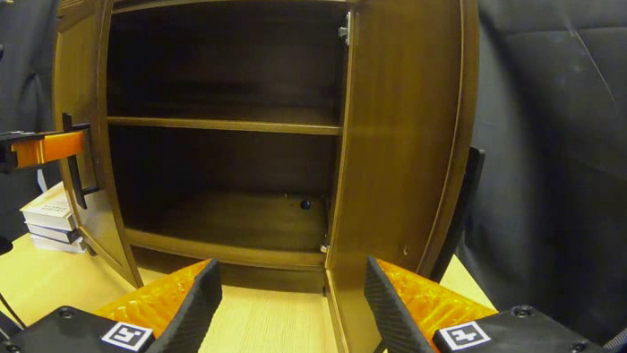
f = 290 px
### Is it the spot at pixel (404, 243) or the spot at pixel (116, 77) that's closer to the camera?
The spot at pixel (404, 243).

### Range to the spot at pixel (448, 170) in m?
0.135 m.

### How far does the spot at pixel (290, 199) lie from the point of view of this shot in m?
0.766 m.

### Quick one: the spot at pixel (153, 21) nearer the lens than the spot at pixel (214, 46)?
Yes.

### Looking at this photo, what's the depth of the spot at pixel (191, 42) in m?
0.592 m.

